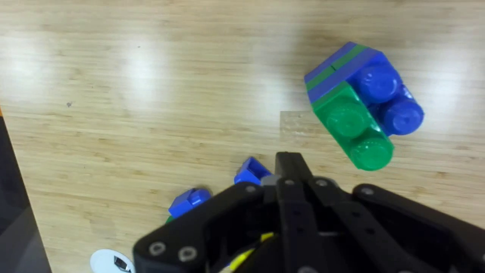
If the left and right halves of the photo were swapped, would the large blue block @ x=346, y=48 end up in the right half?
no
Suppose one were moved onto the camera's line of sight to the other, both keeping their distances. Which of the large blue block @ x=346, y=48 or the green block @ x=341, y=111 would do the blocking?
the green block
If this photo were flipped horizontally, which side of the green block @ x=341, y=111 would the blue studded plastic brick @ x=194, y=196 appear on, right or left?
right
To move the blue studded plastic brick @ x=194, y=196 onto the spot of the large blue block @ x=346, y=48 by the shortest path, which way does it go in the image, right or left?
right
